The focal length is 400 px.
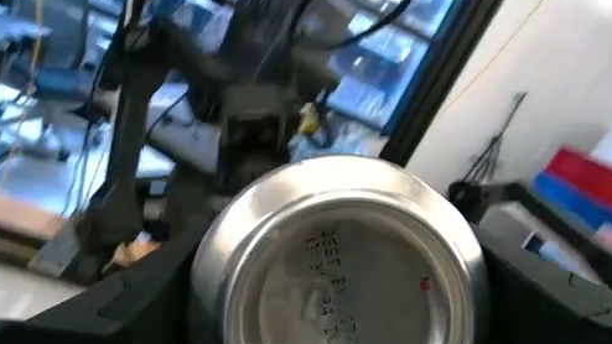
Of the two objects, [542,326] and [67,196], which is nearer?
[542,326]

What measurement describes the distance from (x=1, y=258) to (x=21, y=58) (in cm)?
224.4

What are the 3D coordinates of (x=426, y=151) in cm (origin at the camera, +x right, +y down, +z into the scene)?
(111.4, -19.1, 378.6)

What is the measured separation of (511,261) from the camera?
82 millimetres

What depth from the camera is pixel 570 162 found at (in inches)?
98.29

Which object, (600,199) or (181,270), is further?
(600,199)

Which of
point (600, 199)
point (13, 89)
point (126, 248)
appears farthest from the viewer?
point (13, 89)

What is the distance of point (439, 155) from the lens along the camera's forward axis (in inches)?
149.82

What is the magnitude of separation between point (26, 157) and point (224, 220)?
9.828 feet

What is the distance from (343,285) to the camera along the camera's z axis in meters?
0.09

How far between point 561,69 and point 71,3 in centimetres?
396.4

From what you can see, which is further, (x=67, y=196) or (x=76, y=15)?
(x=76, y=15)

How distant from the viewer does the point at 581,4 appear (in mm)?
3435

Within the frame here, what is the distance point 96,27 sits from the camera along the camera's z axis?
9.919ft

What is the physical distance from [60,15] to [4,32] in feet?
2.73

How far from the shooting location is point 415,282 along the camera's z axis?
0.281 ft

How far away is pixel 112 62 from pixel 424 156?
3220 mm

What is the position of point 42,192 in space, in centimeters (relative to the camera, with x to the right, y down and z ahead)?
(-154.6, 12.0, 225.8)

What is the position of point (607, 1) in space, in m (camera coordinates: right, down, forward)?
(2.504, -1.419, 3.438)

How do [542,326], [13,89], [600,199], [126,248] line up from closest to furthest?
[542,326]
[126,248]
[600,199]
[13,89]

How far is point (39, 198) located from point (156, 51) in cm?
212.2

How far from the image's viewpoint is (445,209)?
0.09m

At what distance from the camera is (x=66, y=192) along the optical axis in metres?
2.37
